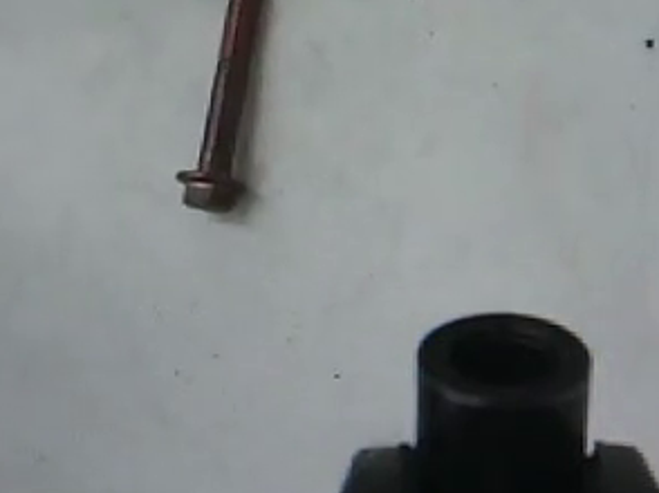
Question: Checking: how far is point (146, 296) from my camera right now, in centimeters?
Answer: 35.0 centimeters

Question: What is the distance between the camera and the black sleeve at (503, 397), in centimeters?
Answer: 10.3 centimeters

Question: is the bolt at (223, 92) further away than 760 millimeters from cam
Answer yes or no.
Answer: no

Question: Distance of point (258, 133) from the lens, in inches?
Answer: 13.4 inches

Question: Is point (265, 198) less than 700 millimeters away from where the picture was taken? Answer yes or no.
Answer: yes

